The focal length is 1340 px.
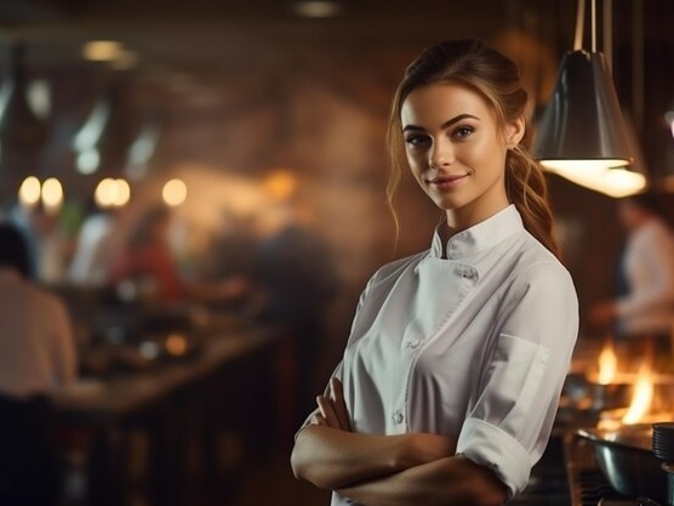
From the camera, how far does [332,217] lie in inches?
500

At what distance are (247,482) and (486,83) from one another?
7746 mm

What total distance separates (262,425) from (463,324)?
9358 millimetres

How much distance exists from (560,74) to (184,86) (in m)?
10.5

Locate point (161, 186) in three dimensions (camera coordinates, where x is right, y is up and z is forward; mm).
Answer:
(-1761, 670, 13466)

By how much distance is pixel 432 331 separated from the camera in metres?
2.02

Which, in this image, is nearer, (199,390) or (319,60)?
(199,390)

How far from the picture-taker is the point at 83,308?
31.5 ft

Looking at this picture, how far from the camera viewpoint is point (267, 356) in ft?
36.5

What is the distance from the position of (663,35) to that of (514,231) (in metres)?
9.79

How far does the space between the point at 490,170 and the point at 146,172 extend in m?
11.6

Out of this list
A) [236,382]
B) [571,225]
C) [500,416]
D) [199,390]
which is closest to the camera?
[500,416]

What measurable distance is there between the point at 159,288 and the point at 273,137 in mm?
2377

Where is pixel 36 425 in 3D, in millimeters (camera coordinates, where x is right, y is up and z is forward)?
(-1309, -751, 5838)

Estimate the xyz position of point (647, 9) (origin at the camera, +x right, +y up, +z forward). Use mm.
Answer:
(2495, 1956, 10793)

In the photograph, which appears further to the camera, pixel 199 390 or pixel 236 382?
pixel 236 382

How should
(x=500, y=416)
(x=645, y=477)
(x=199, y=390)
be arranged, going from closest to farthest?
(x=500, y=416) < (x=645, y=477) < (x=199, y=390)

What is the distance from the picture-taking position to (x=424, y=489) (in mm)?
1960

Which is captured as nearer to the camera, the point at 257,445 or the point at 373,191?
the point at 257,445

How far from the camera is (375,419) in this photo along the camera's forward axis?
2.11 meters

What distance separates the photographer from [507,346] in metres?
1.92

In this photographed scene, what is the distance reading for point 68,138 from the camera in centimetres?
1370

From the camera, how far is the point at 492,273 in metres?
2.03
